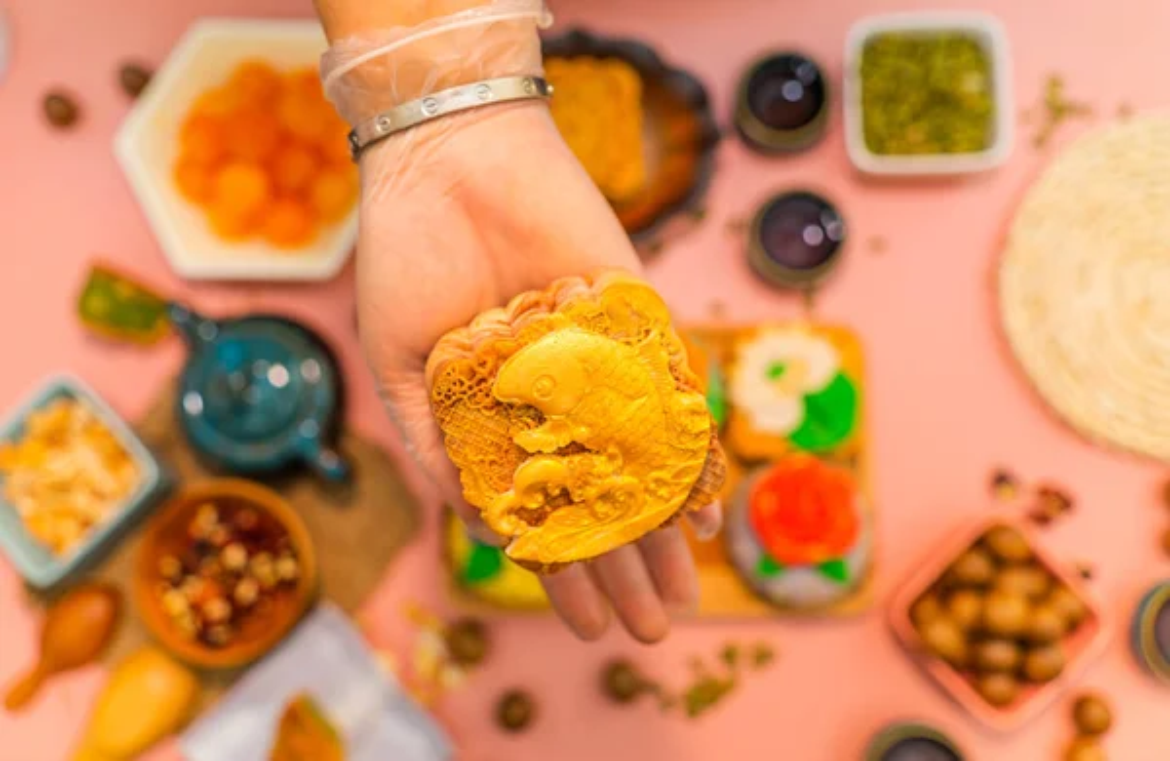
Quick one: depth of the blue ceramic teapot? In centimeters, please. Number only.
Answer: 67.1
Is distance camera to the point at 905,527 smaller than 30 cm?
Answer: No.
Report the depth value at the point at 948,86. In centimeters, please. Number only.
Answer: 67.6
What distance separates the round brown mooncake at 576,420 from the camera? In centimeters, please. Number only.
Answer: 50.4
Which is further into the scene, the point at 521,147 or the point at 769,88?
Answer: point at 769,88
